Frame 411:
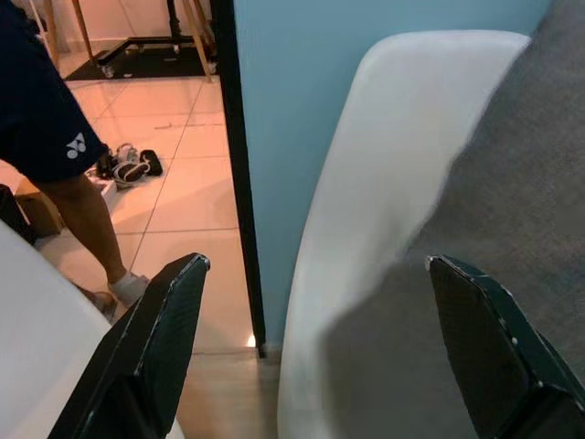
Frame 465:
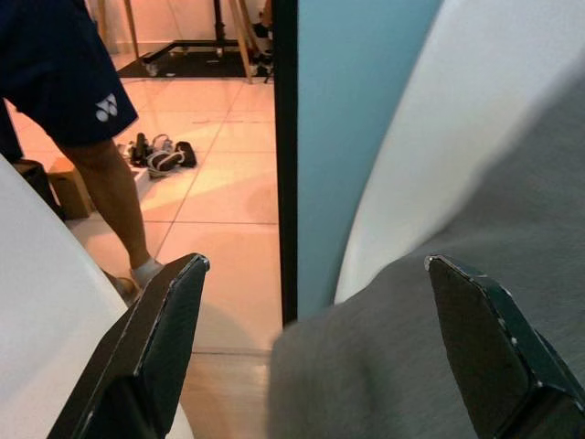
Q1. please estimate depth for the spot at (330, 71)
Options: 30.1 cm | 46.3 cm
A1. 46.3 cm

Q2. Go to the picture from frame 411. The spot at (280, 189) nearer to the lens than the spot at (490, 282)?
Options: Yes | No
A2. No

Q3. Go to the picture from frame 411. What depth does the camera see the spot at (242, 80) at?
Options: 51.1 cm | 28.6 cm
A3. 51.1 cm

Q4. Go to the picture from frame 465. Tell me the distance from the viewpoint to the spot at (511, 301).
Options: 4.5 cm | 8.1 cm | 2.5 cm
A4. 8.1 cm

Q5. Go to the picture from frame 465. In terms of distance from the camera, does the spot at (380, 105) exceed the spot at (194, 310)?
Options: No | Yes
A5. Yes

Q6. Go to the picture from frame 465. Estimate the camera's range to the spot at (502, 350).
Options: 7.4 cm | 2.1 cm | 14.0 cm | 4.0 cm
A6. 7.4 cm

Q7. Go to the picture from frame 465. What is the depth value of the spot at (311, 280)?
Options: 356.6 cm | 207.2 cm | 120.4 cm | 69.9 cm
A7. 69.9 cm

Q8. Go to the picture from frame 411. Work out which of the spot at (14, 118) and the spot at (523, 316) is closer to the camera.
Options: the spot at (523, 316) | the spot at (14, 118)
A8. the spot at (523, 316)

